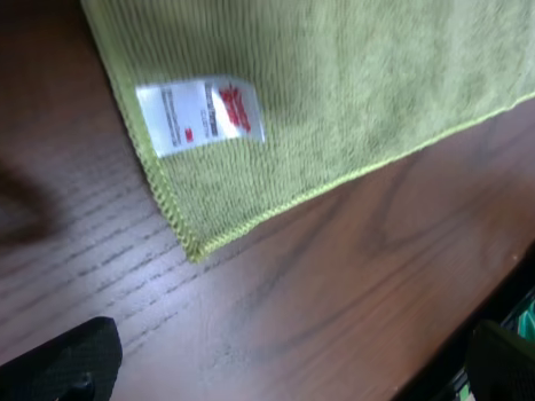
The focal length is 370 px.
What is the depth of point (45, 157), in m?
0.104
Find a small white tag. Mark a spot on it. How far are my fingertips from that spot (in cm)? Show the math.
Where the fingertips would meet: pixel (285, 338), depth ≈ 9.5 cm
Small white tag: pixel (199, 110), depth ≈ 12.3 cm
Forward = object depth − fingertip depth = 12.3 − 9.5 = 2.8 cm
Right of the fingertips ≈ -2.9 cm
Down from the fingertips ≈ -6.6 cm
Straight-line distance = √(forward² + right² + down²) = √(2.8² + (-2.9)² + (-6.6)²) = 7.7 cm
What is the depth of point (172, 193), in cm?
12.8
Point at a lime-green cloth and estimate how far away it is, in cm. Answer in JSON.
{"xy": [377, 73], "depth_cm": 16.2}
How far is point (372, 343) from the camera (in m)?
0.241
